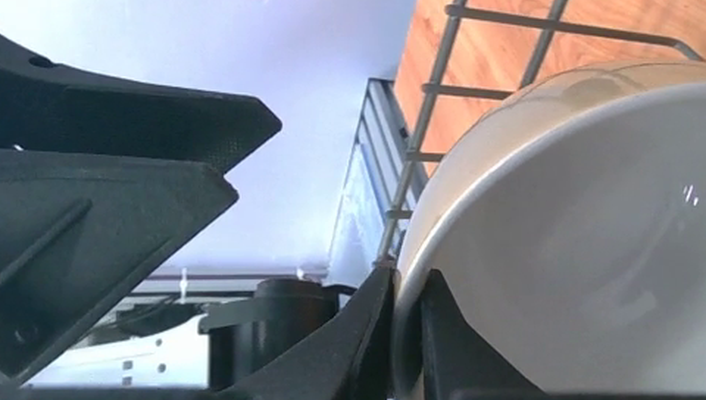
How far does the surface at (x=50, y=278) lie from the point of view of this shot in mm? A rough figure will do.
Answer: 179 mm
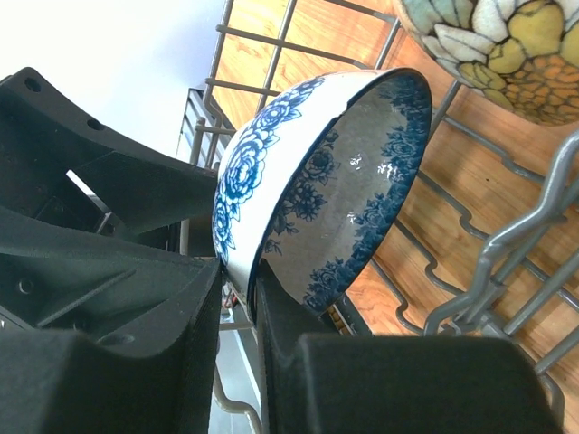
How far does the surface at (x=137, y=259) lie from the point of view of this shot in mm? A rough figure will do.
Answer: 144 mm
